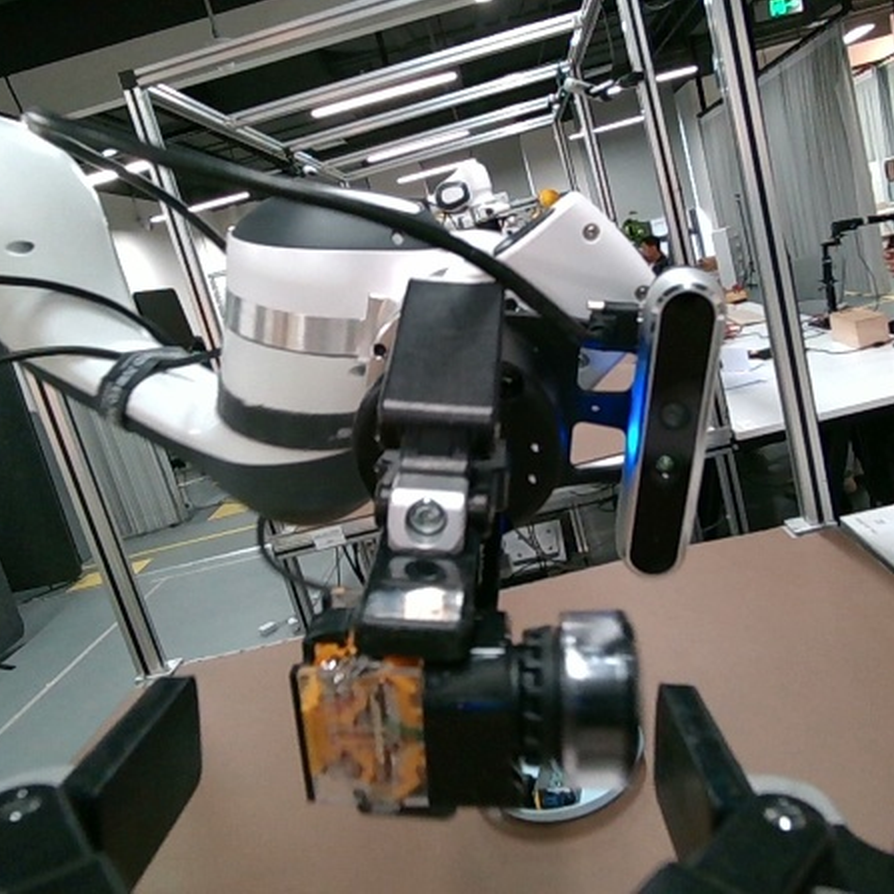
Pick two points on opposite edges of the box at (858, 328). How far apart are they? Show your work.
Actual size ≈ 17.5 cm
Endpoints: (831, 328), (887, 328)
Size in pixels = 887 - 831 = 56 px
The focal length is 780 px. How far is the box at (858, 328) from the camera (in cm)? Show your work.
Depth = focal length · actual size / size in pixels = 780 · 17.5 / 56 = 243.8 cm
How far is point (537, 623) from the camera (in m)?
1.160
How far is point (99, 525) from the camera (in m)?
1.257
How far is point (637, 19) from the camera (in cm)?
171.1
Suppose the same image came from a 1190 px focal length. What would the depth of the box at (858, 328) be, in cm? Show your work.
Depth = focal length · actual size / size in pixels = 1190 · 17.5 / 56 = 371.9 cm
